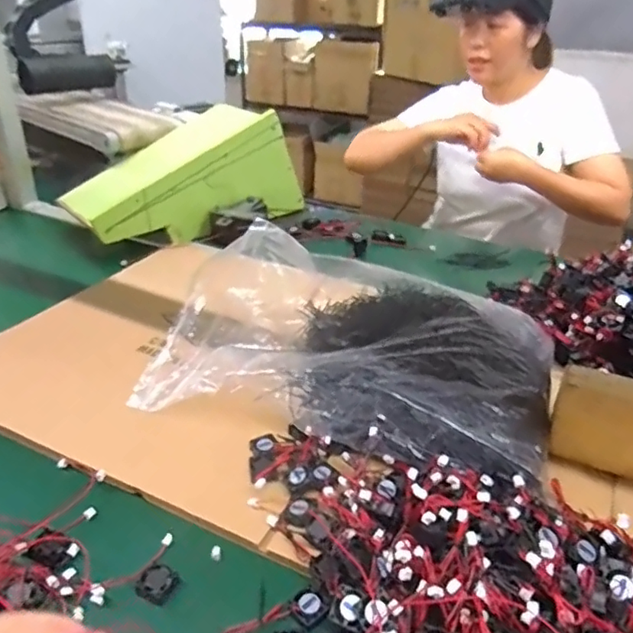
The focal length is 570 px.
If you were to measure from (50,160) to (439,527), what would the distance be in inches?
54.74

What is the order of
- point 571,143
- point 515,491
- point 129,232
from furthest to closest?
point 571,143 > point 129,232 > point 515,491

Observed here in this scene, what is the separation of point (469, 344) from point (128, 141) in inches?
32.01

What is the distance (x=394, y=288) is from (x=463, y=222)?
1.921ft

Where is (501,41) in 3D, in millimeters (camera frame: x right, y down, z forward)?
(342, -509, 1058)

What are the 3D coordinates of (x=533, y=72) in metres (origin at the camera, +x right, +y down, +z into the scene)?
(0.440, -0.495, 1.160)

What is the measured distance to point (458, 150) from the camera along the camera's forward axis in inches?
47.33

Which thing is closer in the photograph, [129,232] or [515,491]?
[515,491]

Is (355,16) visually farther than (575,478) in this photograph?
Yes

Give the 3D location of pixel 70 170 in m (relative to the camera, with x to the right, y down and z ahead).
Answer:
(-0.617, -0.365, 1.435)

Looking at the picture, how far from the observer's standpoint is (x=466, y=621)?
14.92 inches

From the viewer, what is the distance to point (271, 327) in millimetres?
755

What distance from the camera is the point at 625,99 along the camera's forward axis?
2432 millimetres

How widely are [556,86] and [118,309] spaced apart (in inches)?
37.43

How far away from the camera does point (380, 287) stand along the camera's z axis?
0.742 meters

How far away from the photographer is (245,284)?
78.5 cm

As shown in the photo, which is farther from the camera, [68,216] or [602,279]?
[68,216]

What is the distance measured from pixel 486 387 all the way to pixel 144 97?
1.341m

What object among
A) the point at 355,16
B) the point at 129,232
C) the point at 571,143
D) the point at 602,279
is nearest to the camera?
the point at 602,279

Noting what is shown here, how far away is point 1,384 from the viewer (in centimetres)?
71.4

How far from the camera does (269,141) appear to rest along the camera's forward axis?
41.72 inches

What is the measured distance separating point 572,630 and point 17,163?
1173 millimetres

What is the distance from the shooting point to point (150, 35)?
142.2 centimetres
